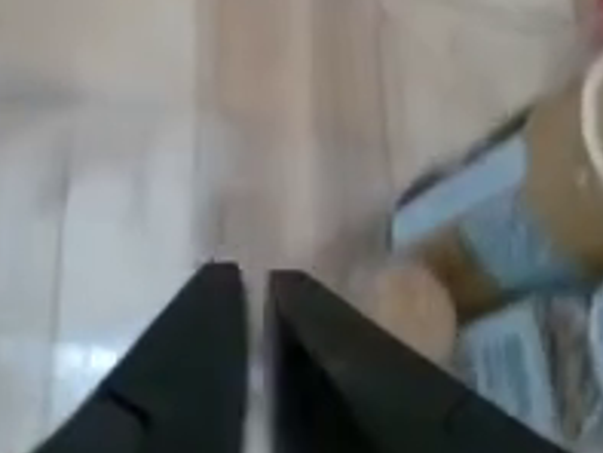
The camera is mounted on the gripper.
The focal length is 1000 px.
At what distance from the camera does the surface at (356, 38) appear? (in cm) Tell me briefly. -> Around 39.3 centimetres.
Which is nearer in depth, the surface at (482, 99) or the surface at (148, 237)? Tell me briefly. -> Closer: the surface at (148, 237)
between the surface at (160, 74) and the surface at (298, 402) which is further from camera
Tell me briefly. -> the surface at (160, 74)
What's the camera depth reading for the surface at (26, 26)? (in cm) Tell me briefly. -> The camera is 33.1 centimetres from the surface at (26, 26).
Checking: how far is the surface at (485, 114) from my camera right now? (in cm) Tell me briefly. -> Depth: 40.8 centimetres.
